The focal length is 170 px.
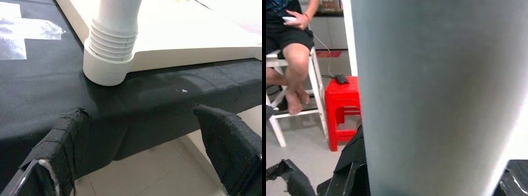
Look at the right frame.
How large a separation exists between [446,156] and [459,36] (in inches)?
1.33

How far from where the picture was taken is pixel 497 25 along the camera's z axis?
0.123 ft

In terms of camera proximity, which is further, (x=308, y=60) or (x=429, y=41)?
(x=308, y=60)

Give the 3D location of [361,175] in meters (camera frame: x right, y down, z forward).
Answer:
(-0.013, 0.030, 0.061)

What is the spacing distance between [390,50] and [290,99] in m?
1.128

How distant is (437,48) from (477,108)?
0.062 feet

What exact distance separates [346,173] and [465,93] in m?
0.051

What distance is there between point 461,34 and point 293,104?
3.741ft

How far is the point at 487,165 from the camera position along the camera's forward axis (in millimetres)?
53

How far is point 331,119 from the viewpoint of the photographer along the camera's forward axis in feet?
3.406

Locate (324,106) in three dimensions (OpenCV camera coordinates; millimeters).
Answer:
(-513, 71, 1172)

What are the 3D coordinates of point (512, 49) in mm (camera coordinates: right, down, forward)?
(28, -11, 39)

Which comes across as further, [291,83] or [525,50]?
[291,83]

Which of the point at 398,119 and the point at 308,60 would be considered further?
the point at 308,60

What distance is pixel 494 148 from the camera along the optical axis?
0.050 m

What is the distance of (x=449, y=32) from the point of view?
0.038 meters

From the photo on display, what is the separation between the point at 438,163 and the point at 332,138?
1162 mm

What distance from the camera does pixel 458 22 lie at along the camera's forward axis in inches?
1.49

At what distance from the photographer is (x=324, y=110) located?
1.153m

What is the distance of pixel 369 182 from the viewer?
64 millimetres

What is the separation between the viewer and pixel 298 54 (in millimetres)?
911
